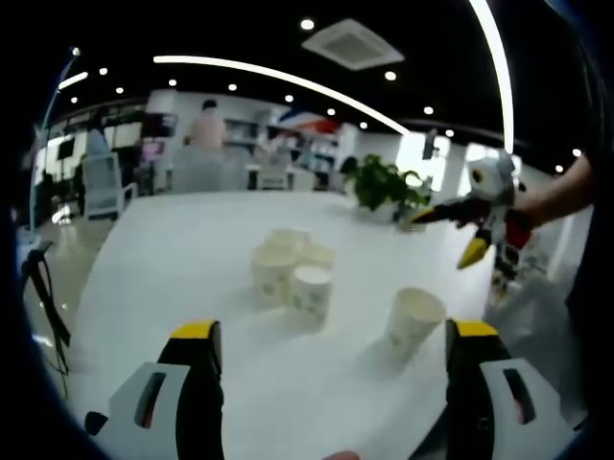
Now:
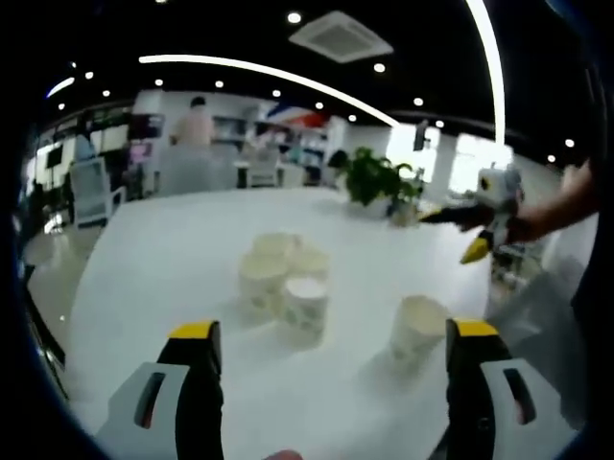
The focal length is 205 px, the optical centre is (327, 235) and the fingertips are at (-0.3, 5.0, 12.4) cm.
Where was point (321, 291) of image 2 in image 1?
[327, 279]
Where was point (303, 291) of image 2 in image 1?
[310, 278]
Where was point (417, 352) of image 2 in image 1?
[413, 338]
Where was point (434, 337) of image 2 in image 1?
[429, 324]
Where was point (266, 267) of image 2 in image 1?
[276, 258]
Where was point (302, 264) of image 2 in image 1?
[310, 256]
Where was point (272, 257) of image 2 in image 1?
[283, 249]
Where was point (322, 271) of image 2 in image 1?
[328, 263]
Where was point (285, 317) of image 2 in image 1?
[292, 303]
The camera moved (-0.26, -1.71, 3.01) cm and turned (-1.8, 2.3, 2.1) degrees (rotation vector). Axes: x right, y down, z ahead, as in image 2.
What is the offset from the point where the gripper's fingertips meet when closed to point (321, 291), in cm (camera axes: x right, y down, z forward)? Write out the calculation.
Match in image 1: (327, 279)
Lens distortion: small
Without the rotation = (327, 279) rotated by (1.8, -2.3, -2.1) degrees = (320, 272)
Parallax in y = 272 - 291 = -19 px
Pixels from centre = 272 - 235 = 37 px
Depth = (focal length × move down - pixels from centre × move ahead) / parallax = (205 × (-1.71) - 37 × 3.01) / (-19) = (-350.55 - 111.37) / (-19) = -461.92 / (-19) = 24.3 cm
Right of the camera ≈ -0.7 cm
Down from the camera ≈ 6.9 cm
Offset = (right, down, depth) - fingertips = (-0.7, 6.9, 24.3) - (-0.3, 5.0, 12.4) = (-0.4, 1.9, 11.9) cm
Is that point where the fingertips would close? no
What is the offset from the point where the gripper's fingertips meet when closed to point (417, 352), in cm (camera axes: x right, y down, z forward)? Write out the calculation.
Match in image 1: (413, 338)
Lens distortion: too large to triangulate
Estimated depth ≈ 19.1 cm
Right of the camera ≈ 10.4 cm
Down from the camera ≈ 13.4 cm
Offset = (right, down, depth) - fingertips = (10.4, 13.4, 19.1) - (-0.3, 5.0, 12.4) = (10.7, 8.4, 6.7) cm
Is that point where the fingertips would close? no
